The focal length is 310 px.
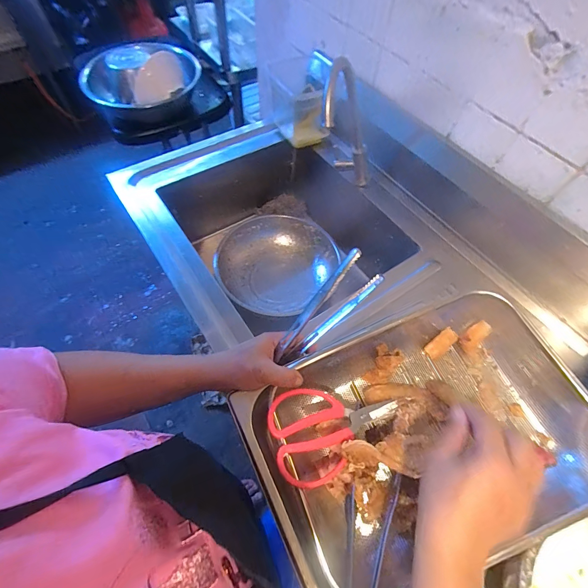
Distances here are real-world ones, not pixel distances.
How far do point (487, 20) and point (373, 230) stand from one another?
1.311ft

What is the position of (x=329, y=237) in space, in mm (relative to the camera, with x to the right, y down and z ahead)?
(95, -150, 836)

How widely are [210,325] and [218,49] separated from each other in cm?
116.4

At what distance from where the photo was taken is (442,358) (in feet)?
1.448

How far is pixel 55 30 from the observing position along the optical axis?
6.318 ft

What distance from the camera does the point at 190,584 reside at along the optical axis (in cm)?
20.8

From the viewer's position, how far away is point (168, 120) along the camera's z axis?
1.038 meters

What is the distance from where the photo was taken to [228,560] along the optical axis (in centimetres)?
23.3

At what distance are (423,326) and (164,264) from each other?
48.2 cm

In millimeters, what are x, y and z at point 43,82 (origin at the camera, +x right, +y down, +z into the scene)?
(-1565, -1319, 1954)

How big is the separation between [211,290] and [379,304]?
1.052 ft

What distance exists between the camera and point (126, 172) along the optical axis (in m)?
0.702

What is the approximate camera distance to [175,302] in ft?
4.716

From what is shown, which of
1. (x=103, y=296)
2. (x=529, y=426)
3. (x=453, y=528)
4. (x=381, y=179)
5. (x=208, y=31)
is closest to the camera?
(x=453, y=528)

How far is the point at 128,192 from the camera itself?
2.325 feet

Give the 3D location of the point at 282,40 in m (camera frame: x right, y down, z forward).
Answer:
(-0.037, -0.787, 0.974)

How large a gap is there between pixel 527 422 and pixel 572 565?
7.46 inches

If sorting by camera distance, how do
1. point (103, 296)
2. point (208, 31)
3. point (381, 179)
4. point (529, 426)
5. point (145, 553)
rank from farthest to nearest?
1. point (103, 296)
2. point (208, 31)
3. point (381, 179)
4. point (529, 426)
5. point (145, 553)

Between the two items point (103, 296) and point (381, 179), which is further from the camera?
point (103, 296)

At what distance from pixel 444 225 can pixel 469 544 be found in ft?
1.921

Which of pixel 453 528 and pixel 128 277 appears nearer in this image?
pixel 453 528

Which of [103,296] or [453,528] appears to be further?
[103,296]

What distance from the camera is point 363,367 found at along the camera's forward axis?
1.428 ft
